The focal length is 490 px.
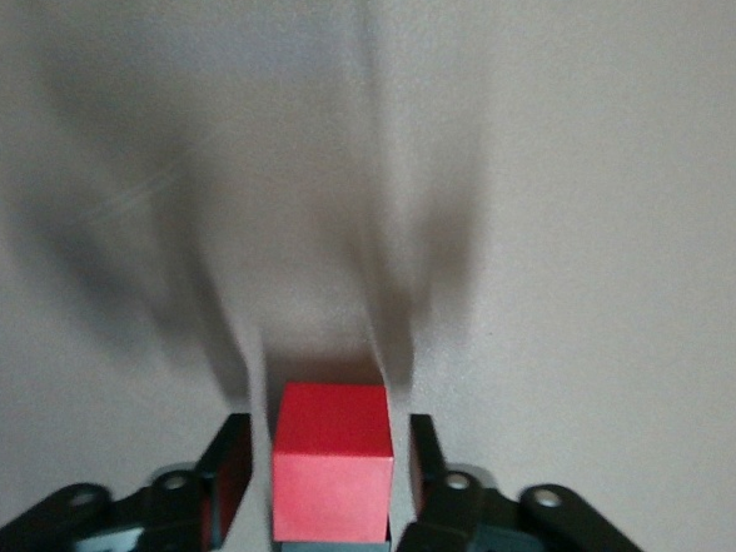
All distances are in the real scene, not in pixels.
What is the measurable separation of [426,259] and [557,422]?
0.268 feet

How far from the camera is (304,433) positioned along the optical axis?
0.442 ft

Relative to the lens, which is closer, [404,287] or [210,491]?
[210,491]

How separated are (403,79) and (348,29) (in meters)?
0.019

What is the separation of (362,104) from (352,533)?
0.384 feet

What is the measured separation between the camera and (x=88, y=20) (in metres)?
0.121

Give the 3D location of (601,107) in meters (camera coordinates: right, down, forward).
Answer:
(0.064, -0.046, 0.133)

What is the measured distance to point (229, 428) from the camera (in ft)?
0.477

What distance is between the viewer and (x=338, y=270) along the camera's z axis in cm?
14.9

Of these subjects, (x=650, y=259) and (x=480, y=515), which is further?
(x=650, y=259)

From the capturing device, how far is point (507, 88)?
130mm

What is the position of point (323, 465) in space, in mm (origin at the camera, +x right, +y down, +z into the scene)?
(-12, 50, 126)

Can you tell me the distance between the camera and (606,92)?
5.16 inches

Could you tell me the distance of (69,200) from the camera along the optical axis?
13.7 cm

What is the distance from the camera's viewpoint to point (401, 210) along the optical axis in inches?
5.60

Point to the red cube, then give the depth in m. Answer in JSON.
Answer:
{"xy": [333, 466], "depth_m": 0.127}

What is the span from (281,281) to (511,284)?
7.2cm

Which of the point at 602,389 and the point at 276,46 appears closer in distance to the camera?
the point at 276,46
